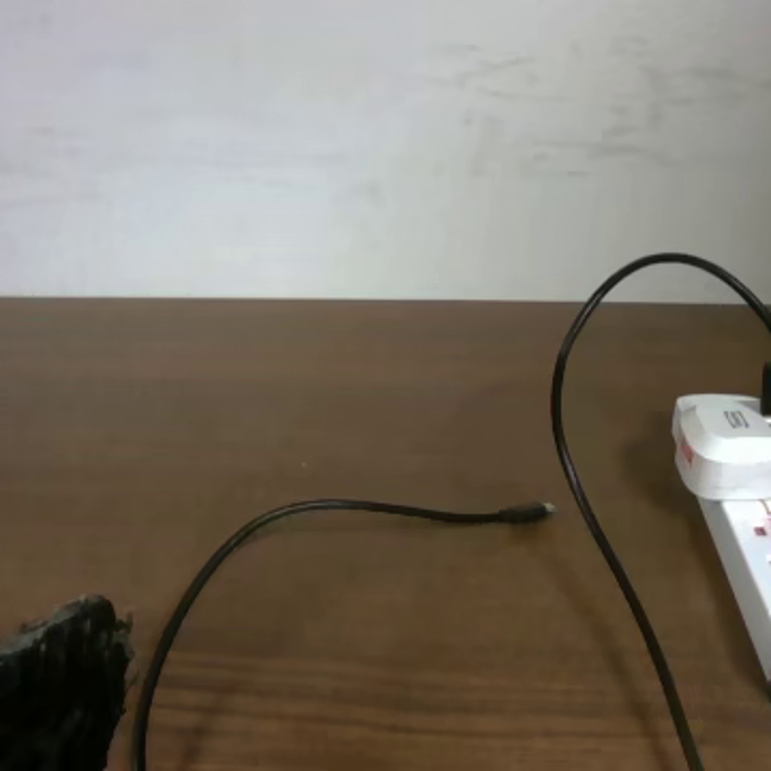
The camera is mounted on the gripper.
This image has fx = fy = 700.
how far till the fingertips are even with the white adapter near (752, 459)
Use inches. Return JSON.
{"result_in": 8.5}

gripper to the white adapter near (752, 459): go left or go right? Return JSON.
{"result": "right"}

